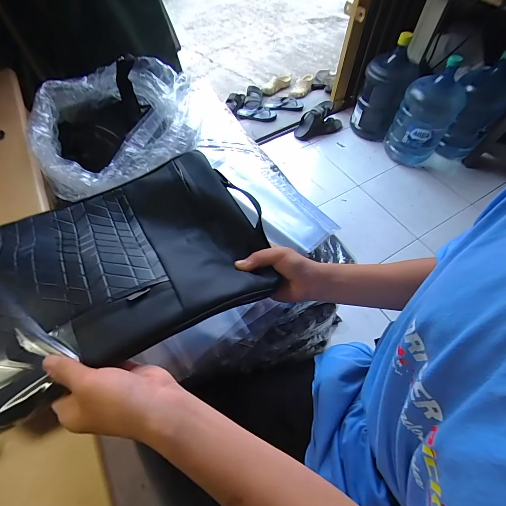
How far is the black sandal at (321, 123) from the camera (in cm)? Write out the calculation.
Edges: (296, 139), (339, 119)
True size: about 27.6 cm
Size in pixels = sqrt((339 - 296)^2 + (139 - 119)^2) = 47 px
Focal length: about 280 px
Depth = focal length * true size / size in pixels = 280 * 27.6 / 47 = 164.4 cm
